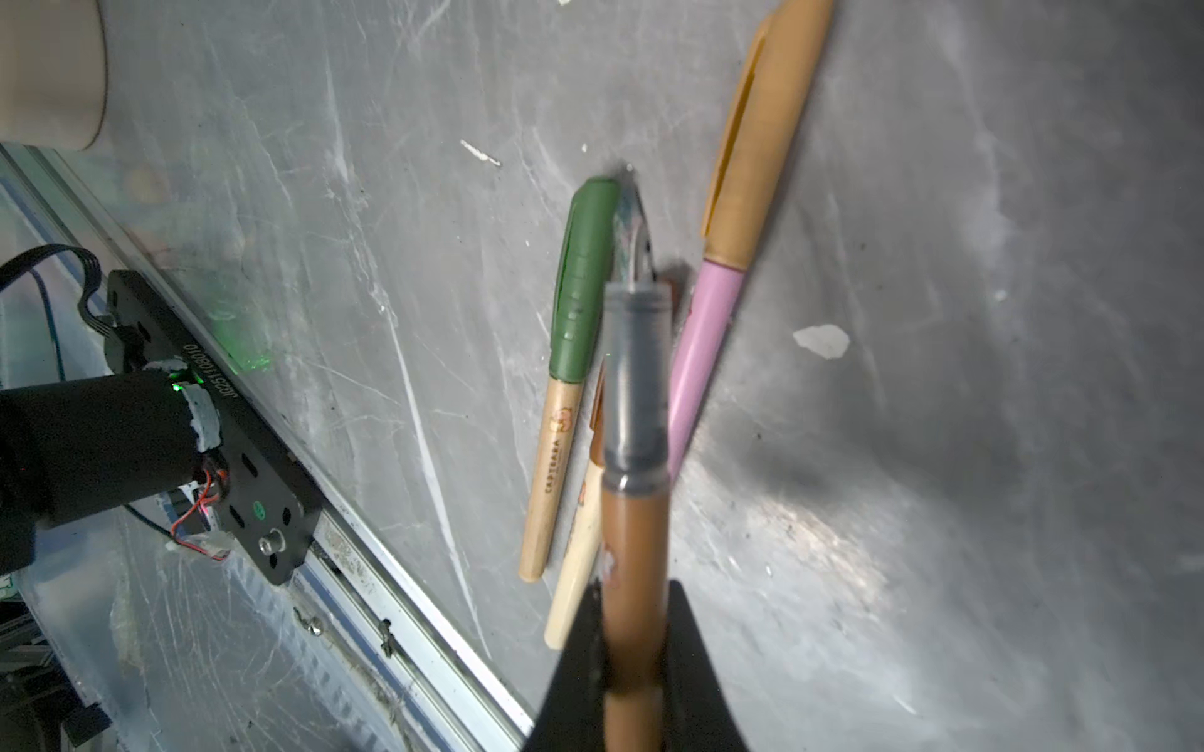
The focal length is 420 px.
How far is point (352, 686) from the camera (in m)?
0.232
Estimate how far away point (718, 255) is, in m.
0.109
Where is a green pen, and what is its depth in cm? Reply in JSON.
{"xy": [583, 272], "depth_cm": 12.5}
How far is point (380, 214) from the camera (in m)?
0.170
